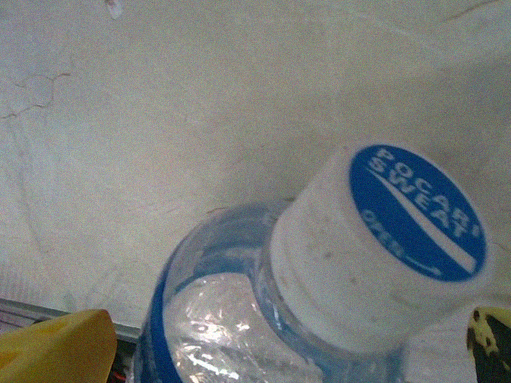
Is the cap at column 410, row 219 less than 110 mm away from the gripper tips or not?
Yep.
